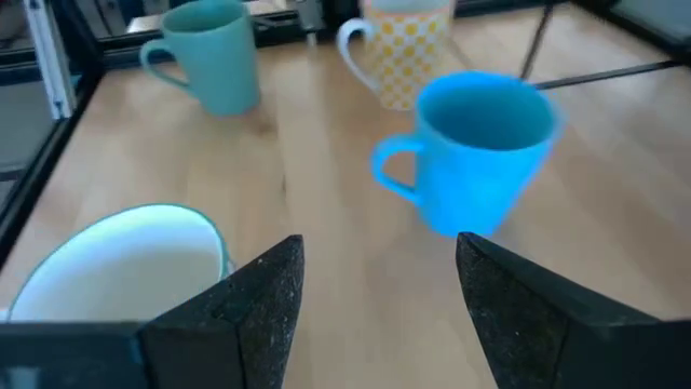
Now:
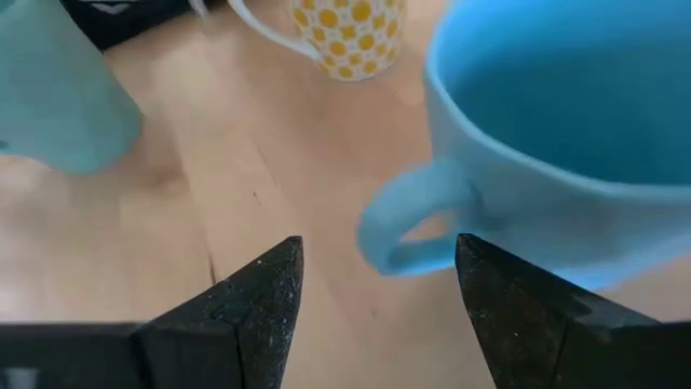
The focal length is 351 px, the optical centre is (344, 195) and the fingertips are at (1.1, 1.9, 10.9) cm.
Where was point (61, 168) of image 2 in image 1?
[208, 108]
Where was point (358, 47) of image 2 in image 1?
[401, 90]
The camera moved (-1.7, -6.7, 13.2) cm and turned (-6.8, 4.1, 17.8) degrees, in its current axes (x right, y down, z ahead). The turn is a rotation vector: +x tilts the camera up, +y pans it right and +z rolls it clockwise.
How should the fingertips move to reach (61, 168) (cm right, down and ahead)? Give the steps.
Match in image 1: (208, 108)
Lens distortion: small
Corrected for the turn = (208, 108) rotated by (6.8, -4.1, -17.8) degrees = (146, 113)
Parallax in x = 146 - 61 = 85 px
Pixels from centre = 146 - 344 = -198 px
Depth = (focal length × move right - pixels from centre × move ahead) / parallax = (351 × (-1.7) - (-198) × 13.2) / 85 = (-596.7 - (-2613.6)) / 85 = 2016.9 / 85 = 23.7 cm
Right of the camera ≈ -19.4 cm
Down from the camera ≈ -1.8 cm
From the fingertips = (right, down, depth) - fingertips = (-19.4, -1.8, 23.7) - (1.1, 1.9, 10.9) = (-20.5, -3.7, 12.8) cm
Between the fingers? no
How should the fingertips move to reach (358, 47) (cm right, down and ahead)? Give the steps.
Match in image 1: (401, 90)
Lens distortion: small
Corrected for the turn = (401, 90) rotated by (6.8, -4.1, -17.8) degrees = (335, 35)
Parallax in x = 335 - 358 = -23 px
Pixels from centre = 335 - 344 = -9 px
Depth = (focal length × move right - pixels from centre × move ahead) / parallax = (351 × (-1.7) - (-9) × 13.2) / (-23) = (-596.7 - (-118.8)) / (-23) = -477.9 / (-23) = 20.8 cm
Right of the camera = (x - centre x) × depth / focal length = (358 - 344) × 20.8 / 351 = 0.8 cm
Down from the camera = (y - centre y) × depth / focal length = (47 - 195) × 20.8 / 351 = -8.8 cm
From the fingertips = (right, down, depth) - fingertips = (0.8, -8.8, 20.8) - (1.1, 1.9, 10.9) = (-0.3, -10.7, 9.9) cm
Between the fingers? no
